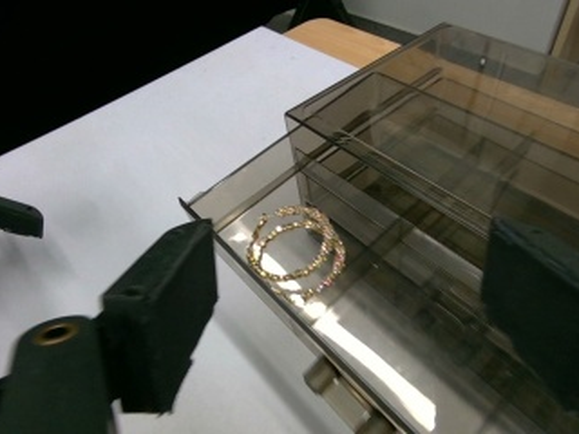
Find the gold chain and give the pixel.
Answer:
[295, 250]

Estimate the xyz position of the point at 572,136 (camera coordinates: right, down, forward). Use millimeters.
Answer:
(165, -47, 217)

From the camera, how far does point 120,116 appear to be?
1.387 feet

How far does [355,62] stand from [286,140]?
0.297 metres

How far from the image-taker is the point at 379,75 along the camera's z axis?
0.226 metres

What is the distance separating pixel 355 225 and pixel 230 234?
6.4cm

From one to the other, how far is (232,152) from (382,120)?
0.155m

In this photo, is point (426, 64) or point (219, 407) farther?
point (426, 64)

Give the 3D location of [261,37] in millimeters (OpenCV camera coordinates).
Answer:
(-34, -225, 492)

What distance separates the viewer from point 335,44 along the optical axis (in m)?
0.484

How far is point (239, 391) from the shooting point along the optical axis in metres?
0.222

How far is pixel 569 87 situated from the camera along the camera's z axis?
20.8 centimetres

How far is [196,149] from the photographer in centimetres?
37.0

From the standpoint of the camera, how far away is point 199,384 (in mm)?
228

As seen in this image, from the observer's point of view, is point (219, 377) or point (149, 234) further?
point (149, 234)

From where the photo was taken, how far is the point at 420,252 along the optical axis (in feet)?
0.565

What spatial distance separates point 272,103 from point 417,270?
0.899 feet

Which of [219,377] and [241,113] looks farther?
[241,113]
